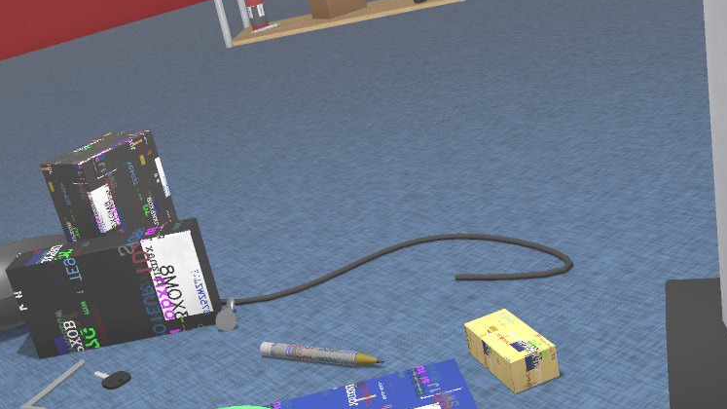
**Question:** please estimate depth for the point at (114, 183)
**Answer:** Roughly 84.1 cm.

**Question:** Say the depth of the box at (116, 288).
**Answer:** Roughly 80.1 cm.

**Question:** The hex key at (48, 390) and the point at (379, 379): which of them is farther from the lens?
**Answer:** The hex key at (48, 390).

**Question:** How much distance lies between the bolt at (227, 316) and the hex key at (48, 390), point to point?
**Answer:** Roughly 16.6 cm.

**Question:** Could you tell me how far apart the box at (116, 288) and the point at (114, 183) really are?
**Answer:** Roughly 10.6 cm.

**Question:** the point at (336, 234) further from lens than the point at (153, 352)
Return a boolean.
**Answer:** True

